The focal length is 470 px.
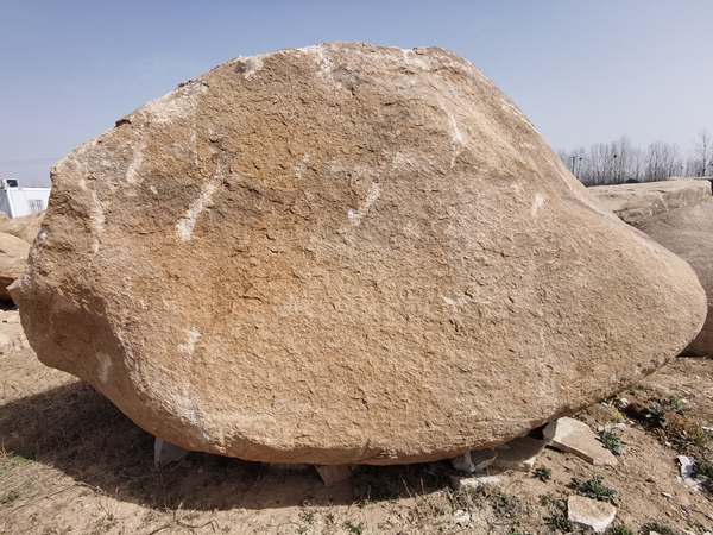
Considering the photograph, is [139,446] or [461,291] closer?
[461,291]

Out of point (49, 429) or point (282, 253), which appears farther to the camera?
point (49, 429)

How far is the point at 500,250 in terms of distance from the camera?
2086 millimetres

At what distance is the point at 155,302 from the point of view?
1.98 meters

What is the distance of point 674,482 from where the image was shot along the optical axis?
2.34 meters

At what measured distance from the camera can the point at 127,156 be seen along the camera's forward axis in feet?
7.03

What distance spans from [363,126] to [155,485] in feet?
6.43

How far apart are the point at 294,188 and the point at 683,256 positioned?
12.7 ft

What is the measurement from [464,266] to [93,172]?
169 cm

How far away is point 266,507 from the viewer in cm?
213

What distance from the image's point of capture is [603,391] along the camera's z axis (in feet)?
6.79

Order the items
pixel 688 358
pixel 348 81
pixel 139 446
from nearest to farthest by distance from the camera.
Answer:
pixel 348 81, pixel 139 446, pixel 688 358

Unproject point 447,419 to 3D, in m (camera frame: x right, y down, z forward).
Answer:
(0.37, 0.61, 1.91)

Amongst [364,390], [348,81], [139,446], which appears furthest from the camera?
[139,446]

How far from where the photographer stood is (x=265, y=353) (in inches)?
76.0

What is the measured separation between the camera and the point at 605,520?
2.00m

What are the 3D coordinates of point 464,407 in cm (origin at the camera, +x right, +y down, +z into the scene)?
(44, 57, 192)

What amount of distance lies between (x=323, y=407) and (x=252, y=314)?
48cm

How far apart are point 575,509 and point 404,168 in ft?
5.47

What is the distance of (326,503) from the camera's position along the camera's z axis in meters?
2.13

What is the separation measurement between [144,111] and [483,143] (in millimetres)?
1599

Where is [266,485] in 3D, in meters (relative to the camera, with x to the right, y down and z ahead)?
(-0.43, 1.04, 2.26)

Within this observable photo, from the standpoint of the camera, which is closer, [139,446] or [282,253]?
[282,253]
